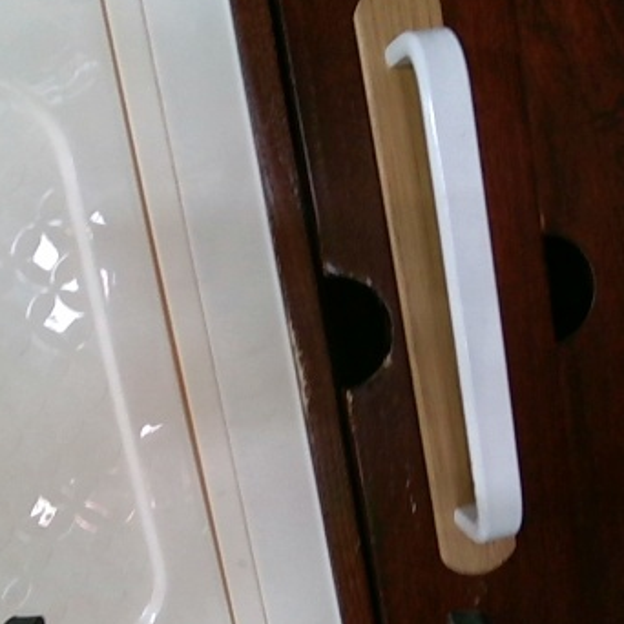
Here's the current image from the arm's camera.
the handle @ (x=471, y=283) fingertip range: 11.5 centimetres.
